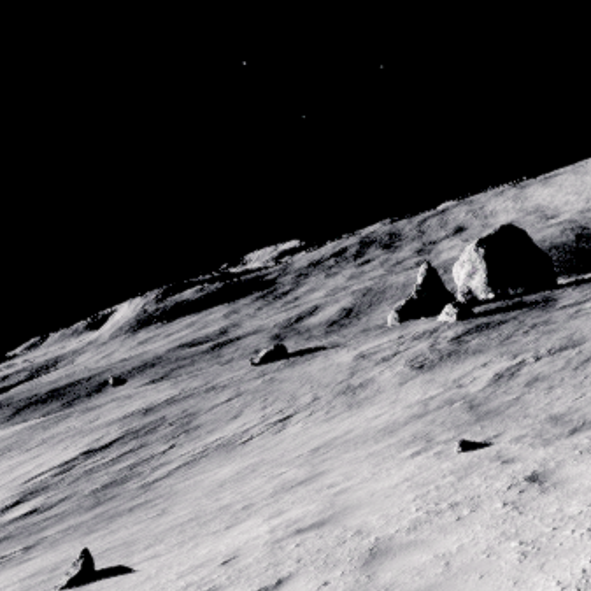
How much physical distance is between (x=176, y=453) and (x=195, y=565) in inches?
623

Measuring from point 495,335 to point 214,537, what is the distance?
2003 centimetres

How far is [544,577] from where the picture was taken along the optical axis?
426 centimetres

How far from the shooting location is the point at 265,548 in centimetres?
814

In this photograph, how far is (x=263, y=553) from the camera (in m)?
7.87

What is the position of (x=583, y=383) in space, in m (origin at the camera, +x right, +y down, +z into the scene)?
(6.25, 1.86, 13.22)

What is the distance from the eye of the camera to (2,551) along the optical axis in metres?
15.9

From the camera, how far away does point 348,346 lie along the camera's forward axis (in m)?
42.2

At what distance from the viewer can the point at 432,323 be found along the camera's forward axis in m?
41.9

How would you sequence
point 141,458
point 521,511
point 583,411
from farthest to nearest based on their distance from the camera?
point 141,458, point 583,411, point 521,511

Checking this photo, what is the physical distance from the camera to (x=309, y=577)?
6.14 meters

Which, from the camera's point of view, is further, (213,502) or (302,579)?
(213,502)

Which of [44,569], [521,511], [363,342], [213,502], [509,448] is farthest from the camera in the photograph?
[363,342]

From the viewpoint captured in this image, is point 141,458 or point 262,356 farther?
point 262,356

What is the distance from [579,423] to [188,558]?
6.44 metres

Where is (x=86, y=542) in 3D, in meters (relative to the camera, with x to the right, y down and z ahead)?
(-5.01, 5.80, 13.70)

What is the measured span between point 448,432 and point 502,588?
28.8ft

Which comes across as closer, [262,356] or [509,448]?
[509,448]

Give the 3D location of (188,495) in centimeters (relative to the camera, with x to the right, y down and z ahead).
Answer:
(-299, 537, 1580)

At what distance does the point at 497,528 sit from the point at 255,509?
687 cm

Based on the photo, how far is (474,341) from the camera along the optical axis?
1082 inches

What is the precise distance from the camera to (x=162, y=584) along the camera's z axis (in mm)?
7982

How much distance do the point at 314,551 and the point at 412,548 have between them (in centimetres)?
155
